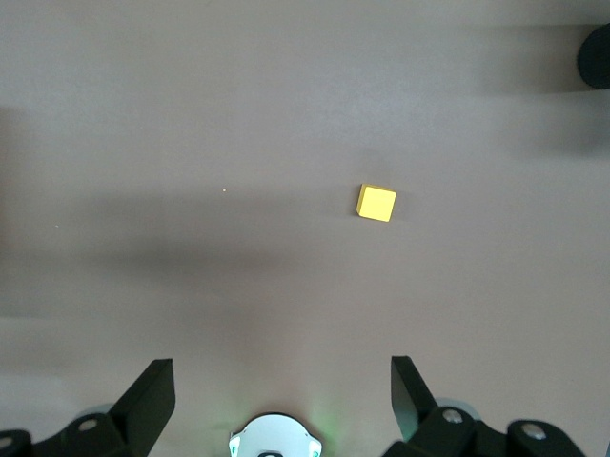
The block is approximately 0.06 m in width.
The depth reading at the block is 0.59 m.
